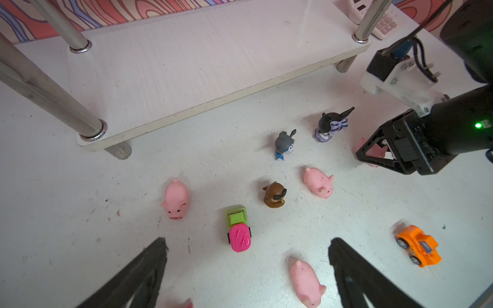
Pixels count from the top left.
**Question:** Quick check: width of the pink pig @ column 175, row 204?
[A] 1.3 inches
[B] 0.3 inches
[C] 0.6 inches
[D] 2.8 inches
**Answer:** [A] 1.3 inches

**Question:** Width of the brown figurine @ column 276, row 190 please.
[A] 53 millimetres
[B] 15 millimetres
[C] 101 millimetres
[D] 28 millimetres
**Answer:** [D] 28 millimetres

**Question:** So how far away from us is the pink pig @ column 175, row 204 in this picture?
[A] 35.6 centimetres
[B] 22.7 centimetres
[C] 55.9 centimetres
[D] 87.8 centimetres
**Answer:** [B] 22.7 centimetres

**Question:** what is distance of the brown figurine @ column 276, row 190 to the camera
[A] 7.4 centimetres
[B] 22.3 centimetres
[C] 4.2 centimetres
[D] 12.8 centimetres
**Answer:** [B] 22.3 centimetres

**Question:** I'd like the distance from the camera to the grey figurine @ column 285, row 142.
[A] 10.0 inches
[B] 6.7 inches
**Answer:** [A] 10.0 inches

